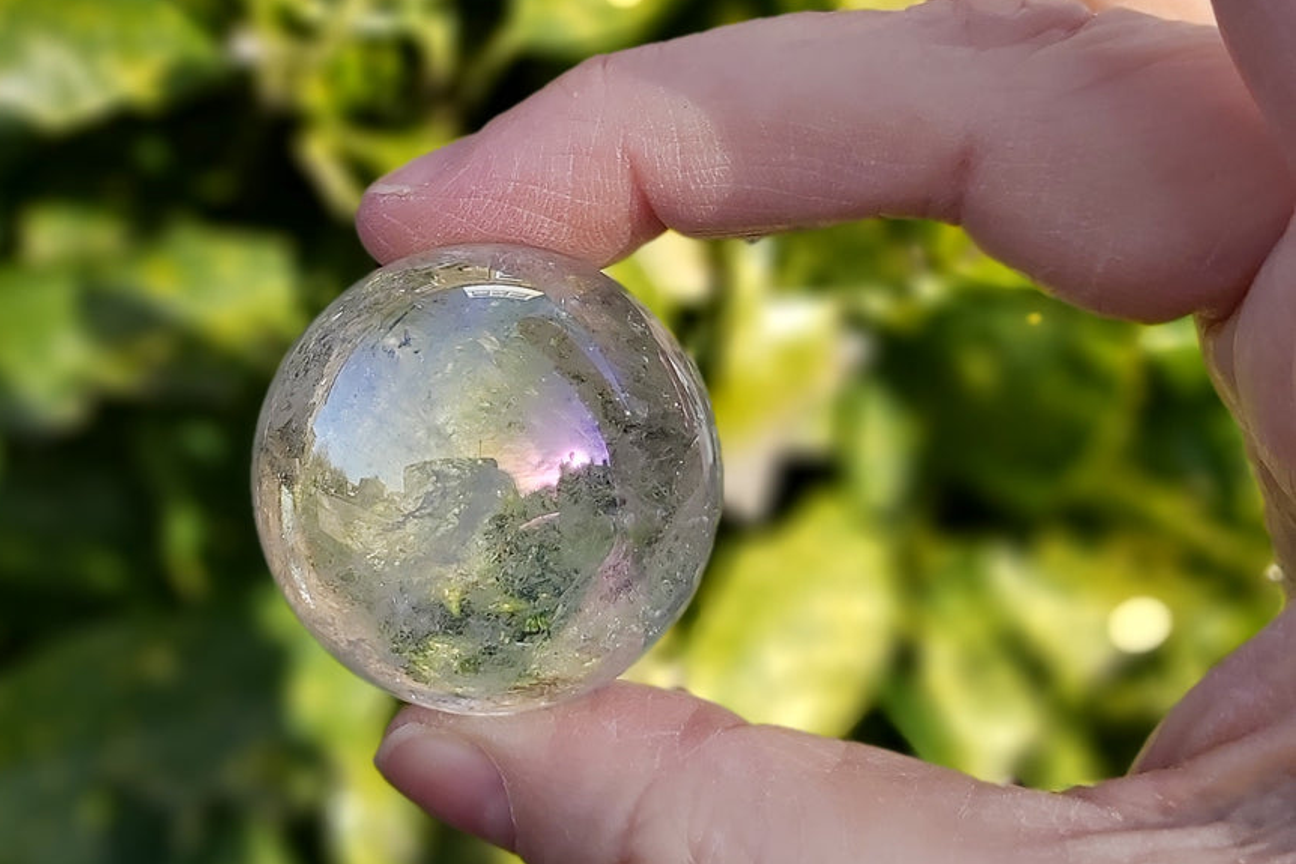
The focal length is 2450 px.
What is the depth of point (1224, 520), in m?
0.28
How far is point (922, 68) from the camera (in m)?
0.21
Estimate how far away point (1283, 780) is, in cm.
18.0
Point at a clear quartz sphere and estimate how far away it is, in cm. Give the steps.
Location: (487, 478)
Endpoints: (337, 299), (636, 657)
Span in the image = √((636 - 337)² + (657 - 299)²) = 466 px
True span ≈ 3.6 cm
Distance = focal length · true span / span in the image = 2450 · 3.6 / 466 = 18.9 cm
